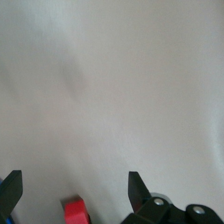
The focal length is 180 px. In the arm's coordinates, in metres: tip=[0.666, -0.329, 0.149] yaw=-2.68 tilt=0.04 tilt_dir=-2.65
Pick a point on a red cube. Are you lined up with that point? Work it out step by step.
Red cube: pixel (75, 213)
Spot straight below the gripper: (77, 142)
Error right in the image ≈ -0.006 m
Error up in the image ≈ -0.119 m
Image right, in the arm's axes = (cos(yaw), sin(yaw)) = (cos(-2.68), sin(-2.68)) = (-0.895, -0.445)
Image up, in the arm's axes = (-sin(yaw), cos(yaw)) = (0.445, -0.895)
Move = error right · image right + error up · image up = -0.006 · (-0.895, -0.445) + (-0.119) · (0.445, -0.895) = (-0.048, 0.109) m
Target = tip + move = (0.666, -0.329) + (-0.048, 0.109) = (0.618, -0.220) m
Length of the move = √((-0.048)² + 0.109²) = 0.119 m
Lined up (within 0.02 m)? 0.119 ≥ 0.02, so no
